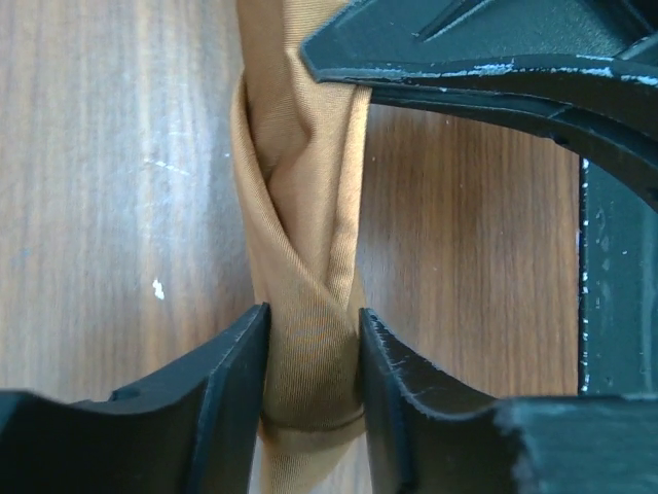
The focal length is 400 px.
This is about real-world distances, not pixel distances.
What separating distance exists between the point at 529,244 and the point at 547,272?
20mm

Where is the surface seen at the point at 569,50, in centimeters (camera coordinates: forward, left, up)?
(9.8, -5.8, 4.9)

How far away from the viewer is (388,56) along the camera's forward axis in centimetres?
11.4

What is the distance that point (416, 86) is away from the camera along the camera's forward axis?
11.7 centimetres

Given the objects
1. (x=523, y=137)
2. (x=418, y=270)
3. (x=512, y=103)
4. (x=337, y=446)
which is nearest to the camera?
(x=512, y=103)

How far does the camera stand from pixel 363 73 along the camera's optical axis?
117mm

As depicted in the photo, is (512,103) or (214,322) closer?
(512,103)

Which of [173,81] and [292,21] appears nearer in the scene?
[292,21]

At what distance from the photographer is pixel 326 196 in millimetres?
123

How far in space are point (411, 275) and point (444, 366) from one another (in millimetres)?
51

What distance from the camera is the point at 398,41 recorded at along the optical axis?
11.3 centimetres

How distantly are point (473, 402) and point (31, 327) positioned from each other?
0.569 ft

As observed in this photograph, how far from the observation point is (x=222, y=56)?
18.5 cm

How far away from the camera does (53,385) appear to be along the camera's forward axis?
0.529 feet

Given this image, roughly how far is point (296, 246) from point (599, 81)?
0.09 meters

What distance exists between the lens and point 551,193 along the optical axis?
0.23 meters

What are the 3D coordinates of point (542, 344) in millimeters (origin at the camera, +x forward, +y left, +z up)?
(225, -117, -53)

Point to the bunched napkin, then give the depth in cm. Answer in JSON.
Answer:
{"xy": [303, 206], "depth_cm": 12.7}
